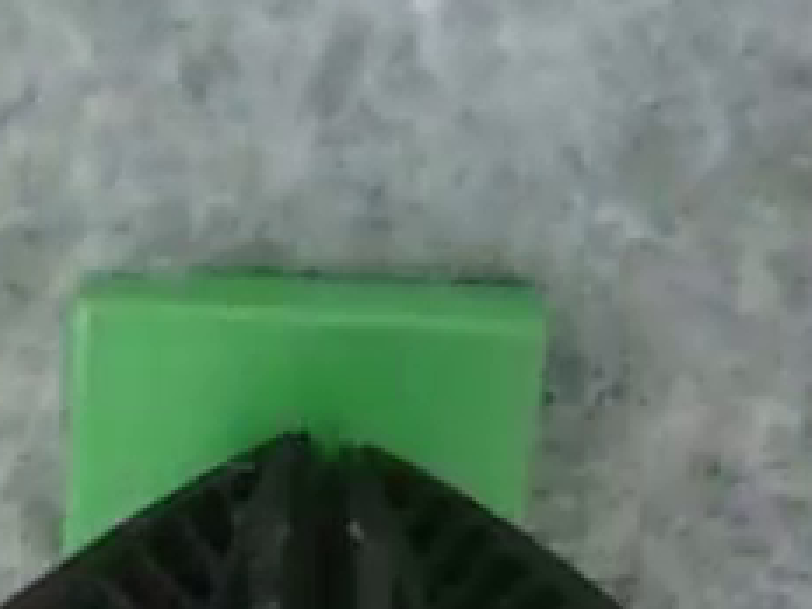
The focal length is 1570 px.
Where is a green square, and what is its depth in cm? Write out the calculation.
Position in the image: (197, 369)
Edge pixels: (70, 415), (539, 398)
Size in the image = sqrt((539 - 70)**2 + (415 - 398)**2) = 469 px
Actual size ~ 3.6 cm
Distance from the camera = focal length * actual size / size in the image = 1570 * 3.6 / 469 = 12.1 cm
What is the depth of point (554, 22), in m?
0.12
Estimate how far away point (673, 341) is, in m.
0.13
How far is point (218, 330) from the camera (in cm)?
11.9
